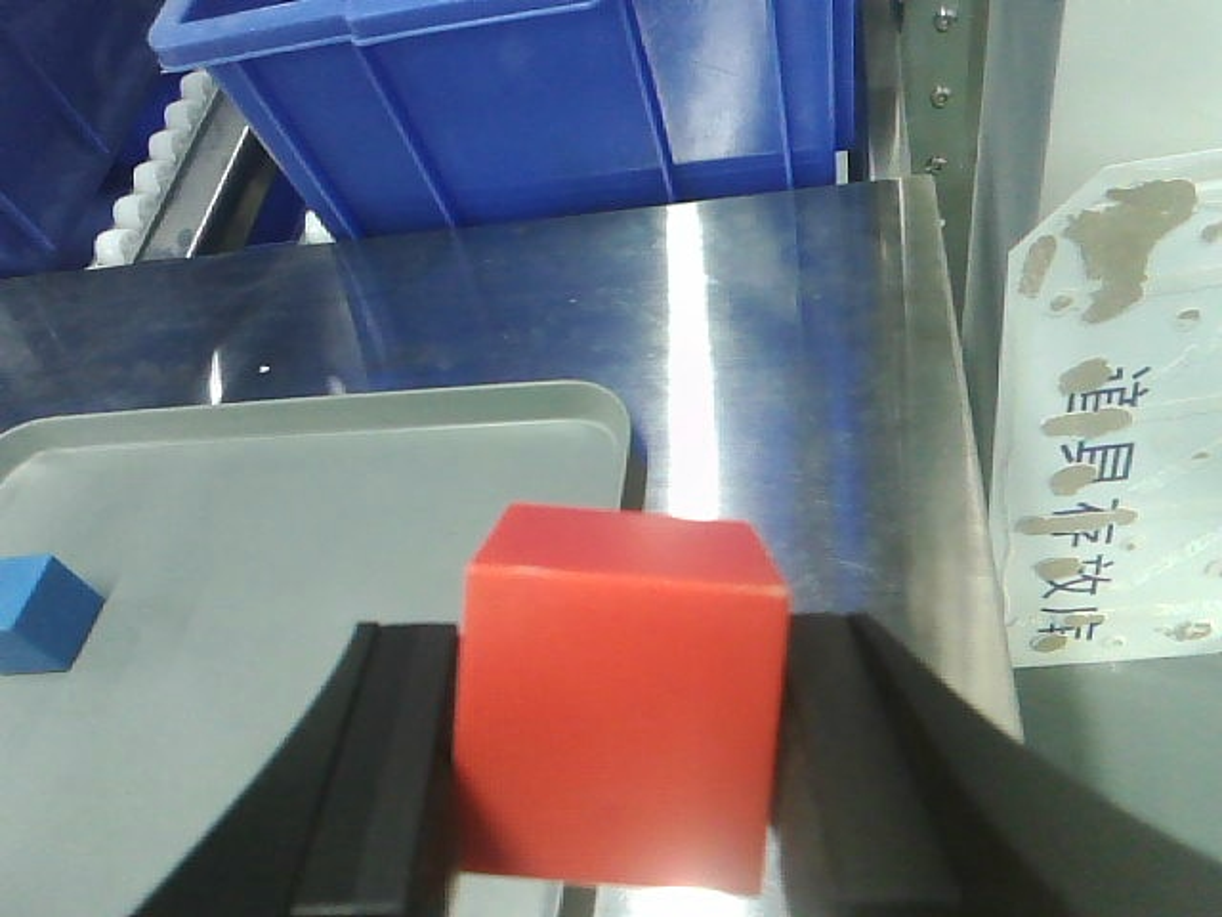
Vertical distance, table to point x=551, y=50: 9.2 cm
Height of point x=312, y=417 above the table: 1.7 cm
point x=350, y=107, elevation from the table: 8.1 cm
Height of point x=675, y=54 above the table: 7.6 cm
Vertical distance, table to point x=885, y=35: 0.0 cm
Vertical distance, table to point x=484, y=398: 2.0 cm
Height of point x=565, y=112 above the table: 5.5 cm
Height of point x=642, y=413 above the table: 0.0 cm
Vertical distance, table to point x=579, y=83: 7.1 cm
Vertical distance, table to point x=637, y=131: 3.6 cm
